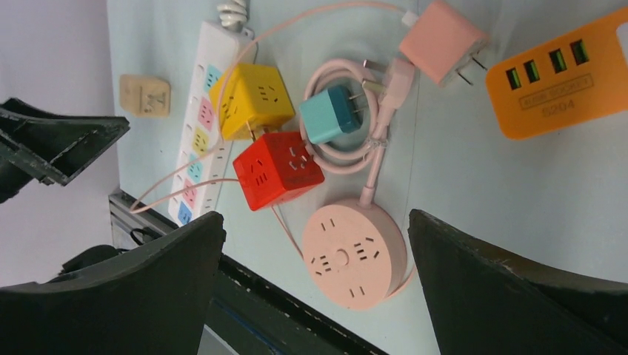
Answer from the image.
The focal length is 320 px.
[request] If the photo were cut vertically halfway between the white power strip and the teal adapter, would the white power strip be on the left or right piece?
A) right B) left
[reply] B
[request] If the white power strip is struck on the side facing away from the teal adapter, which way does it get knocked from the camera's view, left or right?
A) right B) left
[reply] A
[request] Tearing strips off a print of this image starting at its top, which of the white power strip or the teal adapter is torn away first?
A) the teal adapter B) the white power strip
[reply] B
